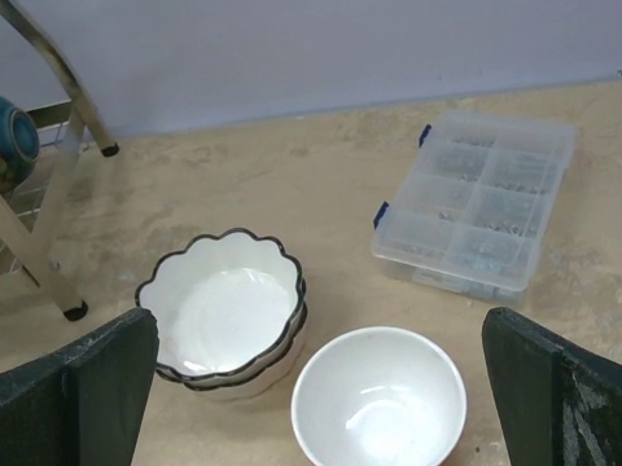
Question: Fingertips to the white scalloped bowl at <220, 295>, what's the distance, in centimetres? Digits only.
Answer: 35.4

